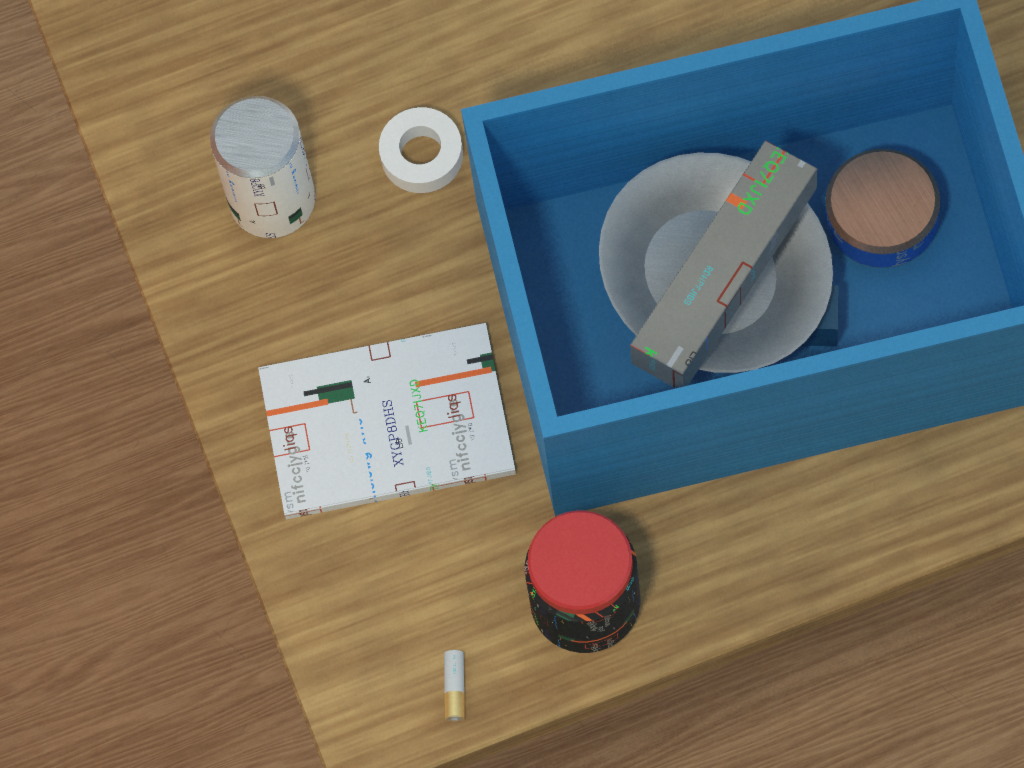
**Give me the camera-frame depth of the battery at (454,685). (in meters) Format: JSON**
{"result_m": 3.08}

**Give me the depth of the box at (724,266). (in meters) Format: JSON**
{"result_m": 3.08}

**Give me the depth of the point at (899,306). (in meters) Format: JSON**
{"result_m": 3.18}

